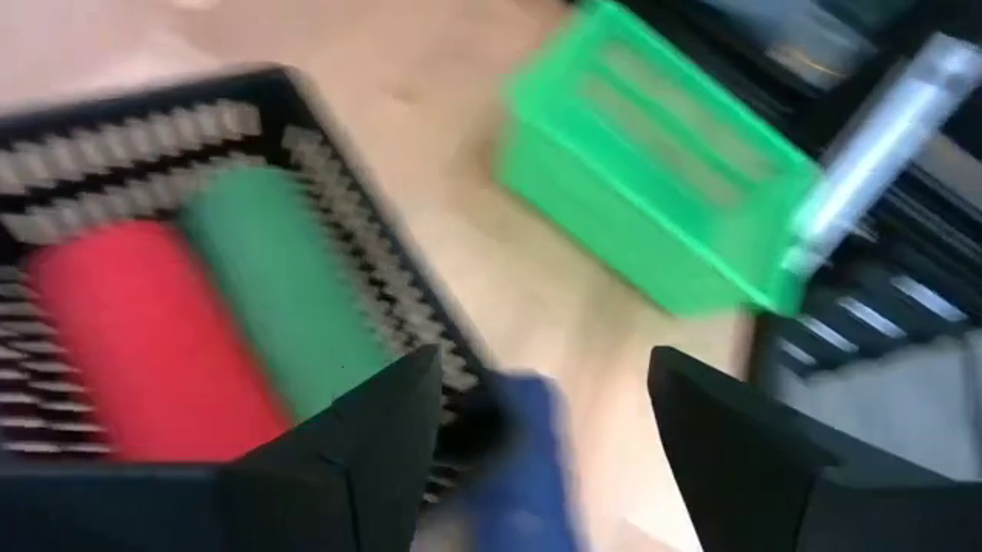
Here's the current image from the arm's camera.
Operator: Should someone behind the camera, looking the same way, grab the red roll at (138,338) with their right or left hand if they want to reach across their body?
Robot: right
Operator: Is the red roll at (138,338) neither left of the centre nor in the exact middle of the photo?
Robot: no
